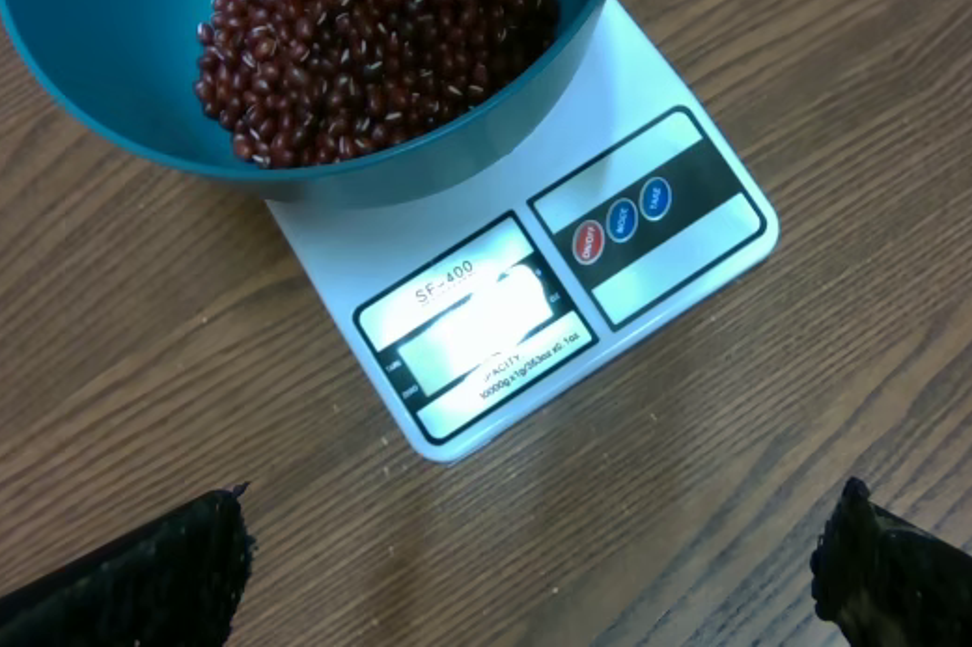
1. From the wrist camera view, how far is the scale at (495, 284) from the fingertips?
12.6 cm
2. In this image, is the bowl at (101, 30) less than 8 cm from the tips of the fingers? Return a boolean.
False
